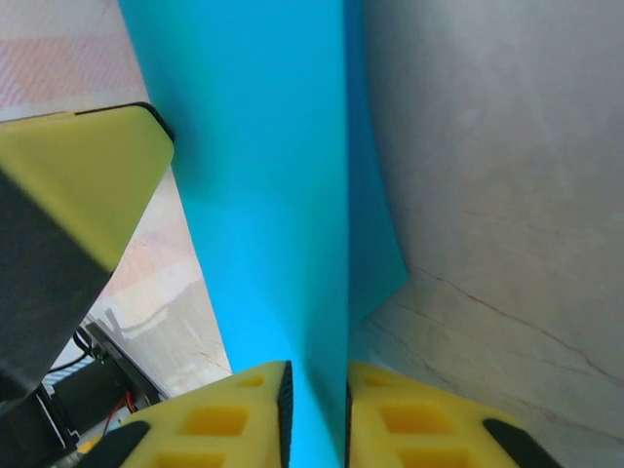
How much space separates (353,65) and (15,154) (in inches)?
2.55

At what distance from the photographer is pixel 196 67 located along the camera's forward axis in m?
0.101

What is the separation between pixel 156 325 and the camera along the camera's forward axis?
254 mm

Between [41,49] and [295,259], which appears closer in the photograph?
[295,259]

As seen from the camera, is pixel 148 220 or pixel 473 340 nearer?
pixel 473 340

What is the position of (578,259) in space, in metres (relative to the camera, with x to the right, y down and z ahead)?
(0.041, 0.004, 0.057)

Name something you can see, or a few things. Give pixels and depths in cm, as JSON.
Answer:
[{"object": "paper", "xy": [263, 195], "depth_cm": 10.0}]

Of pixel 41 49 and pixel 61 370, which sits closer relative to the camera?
pixel 41 49

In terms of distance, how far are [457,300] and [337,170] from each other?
3.5 cm

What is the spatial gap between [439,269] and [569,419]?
0.114ft

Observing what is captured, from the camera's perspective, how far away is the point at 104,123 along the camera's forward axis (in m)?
0.088

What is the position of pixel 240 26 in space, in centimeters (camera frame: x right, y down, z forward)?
(-1.5, -4.5, 8.3)

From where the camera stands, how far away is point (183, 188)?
13.5cm

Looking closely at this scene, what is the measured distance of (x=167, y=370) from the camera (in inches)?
11.40

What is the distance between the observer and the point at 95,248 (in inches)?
3.27

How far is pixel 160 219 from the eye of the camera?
17.3cm

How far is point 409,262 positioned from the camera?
80mm

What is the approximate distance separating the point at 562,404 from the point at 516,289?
0.92 inches
